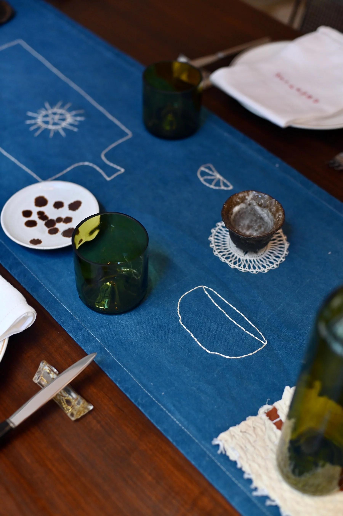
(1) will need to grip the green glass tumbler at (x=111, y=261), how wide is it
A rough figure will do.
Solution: About 7 cm.
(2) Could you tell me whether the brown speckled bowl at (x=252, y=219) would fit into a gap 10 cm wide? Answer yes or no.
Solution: Yes.
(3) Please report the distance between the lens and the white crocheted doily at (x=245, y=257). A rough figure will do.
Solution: About 82 cm.
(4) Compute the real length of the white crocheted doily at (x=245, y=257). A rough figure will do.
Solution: About 8 cm.
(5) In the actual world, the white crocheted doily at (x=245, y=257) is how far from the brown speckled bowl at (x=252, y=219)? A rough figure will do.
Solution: About 4 cm.
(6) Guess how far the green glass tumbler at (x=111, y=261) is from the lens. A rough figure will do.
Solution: About 78 cm.
